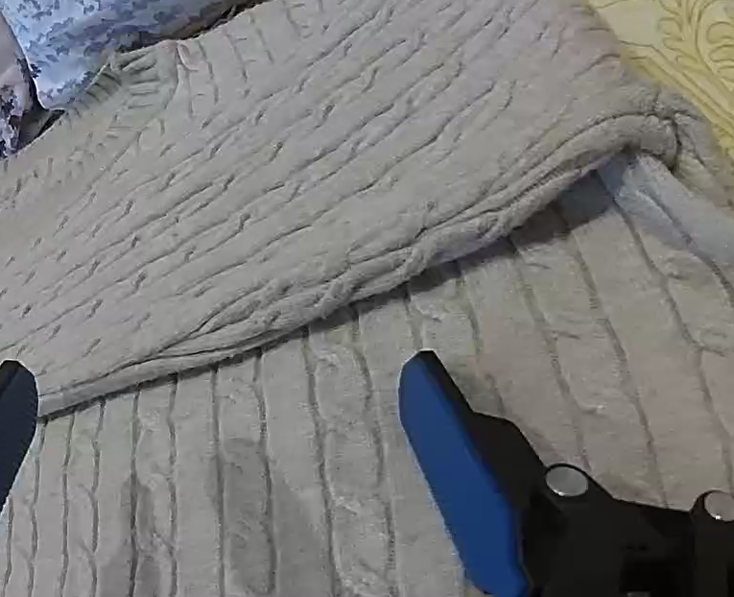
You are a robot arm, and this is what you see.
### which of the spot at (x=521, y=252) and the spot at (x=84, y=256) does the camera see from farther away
The spot at (x=84, y=256).

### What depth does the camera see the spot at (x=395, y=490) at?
12.6 centimeters.

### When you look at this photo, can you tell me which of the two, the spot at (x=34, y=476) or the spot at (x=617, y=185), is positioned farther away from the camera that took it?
The spot at (x=34, y=476).

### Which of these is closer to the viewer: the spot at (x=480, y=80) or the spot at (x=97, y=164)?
The spot at (x=480, y=80).

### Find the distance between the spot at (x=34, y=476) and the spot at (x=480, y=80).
18.6 centimeters.

